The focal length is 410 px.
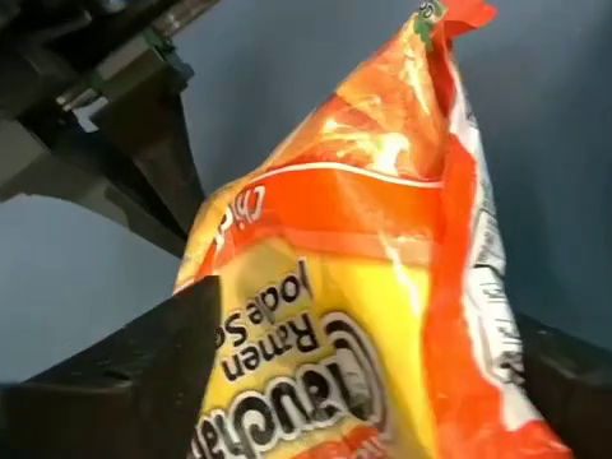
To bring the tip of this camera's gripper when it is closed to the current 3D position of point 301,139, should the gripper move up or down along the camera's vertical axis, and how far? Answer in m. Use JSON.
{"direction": "up", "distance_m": 0.042}

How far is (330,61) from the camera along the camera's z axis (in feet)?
0.561

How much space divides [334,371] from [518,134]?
0.296 ft

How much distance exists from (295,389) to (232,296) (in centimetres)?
2.8

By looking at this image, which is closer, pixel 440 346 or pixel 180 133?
pixel 440 346

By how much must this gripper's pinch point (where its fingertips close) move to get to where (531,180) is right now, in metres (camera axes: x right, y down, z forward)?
(0.058, -0.032, 0.014)

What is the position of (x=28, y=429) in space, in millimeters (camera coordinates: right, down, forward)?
(-26, 19, 38)

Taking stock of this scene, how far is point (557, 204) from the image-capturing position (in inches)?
4.68

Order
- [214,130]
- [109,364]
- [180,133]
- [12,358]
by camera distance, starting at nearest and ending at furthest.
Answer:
[109,364] → [180,133] → [214,130] → [12,358]

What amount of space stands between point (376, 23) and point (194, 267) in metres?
0.117

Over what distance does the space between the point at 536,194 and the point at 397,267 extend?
0.059 meters

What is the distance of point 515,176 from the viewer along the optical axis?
12.6 cm

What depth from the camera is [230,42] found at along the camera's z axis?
0.206 m

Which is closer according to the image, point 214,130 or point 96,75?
point 96,75

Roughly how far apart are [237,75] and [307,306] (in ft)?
0.454

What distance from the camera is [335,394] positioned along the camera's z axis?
0.095 m

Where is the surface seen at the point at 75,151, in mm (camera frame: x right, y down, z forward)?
(-75, -25, 133)

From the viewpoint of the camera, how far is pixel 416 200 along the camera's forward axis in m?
0.094

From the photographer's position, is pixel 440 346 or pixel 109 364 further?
pixel 440 346

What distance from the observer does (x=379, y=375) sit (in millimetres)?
90

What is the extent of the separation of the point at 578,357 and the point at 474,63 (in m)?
0.106

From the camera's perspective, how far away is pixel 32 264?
26.0cm

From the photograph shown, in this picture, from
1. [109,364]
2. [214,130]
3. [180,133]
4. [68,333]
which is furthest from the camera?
[68,333]

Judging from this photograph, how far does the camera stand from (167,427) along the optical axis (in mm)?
71

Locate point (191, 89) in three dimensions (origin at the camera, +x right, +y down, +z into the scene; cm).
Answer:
(-5.9, -7.2, 21.4)

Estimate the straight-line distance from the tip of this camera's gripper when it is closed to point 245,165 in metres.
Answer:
0.093

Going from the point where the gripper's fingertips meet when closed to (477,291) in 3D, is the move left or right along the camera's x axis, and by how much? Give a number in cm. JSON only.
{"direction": "right", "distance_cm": 2.7}
